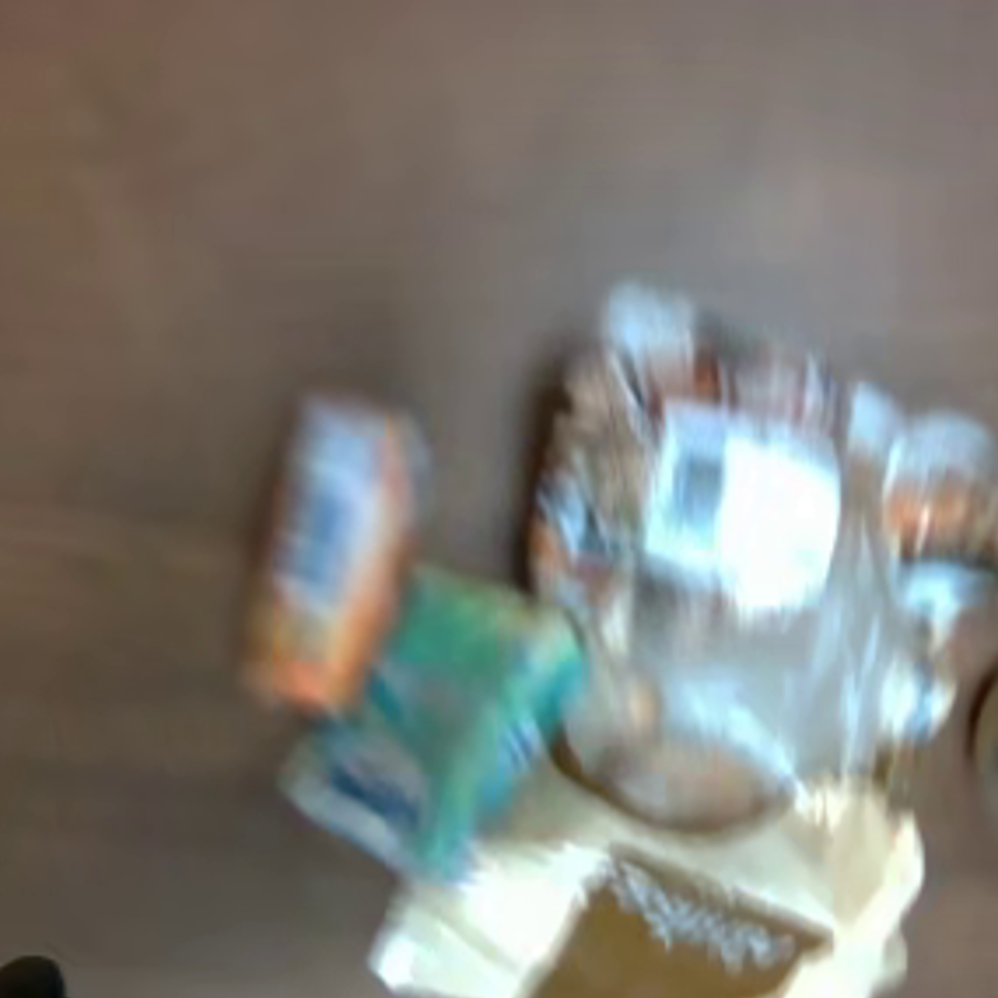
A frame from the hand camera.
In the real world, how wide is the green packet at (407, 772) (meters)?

My estimate is 0.048 m.

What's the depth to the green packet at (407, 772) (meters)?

0.285 m.

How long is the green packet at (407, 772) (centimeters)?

Around 7.6 cm, longest side.

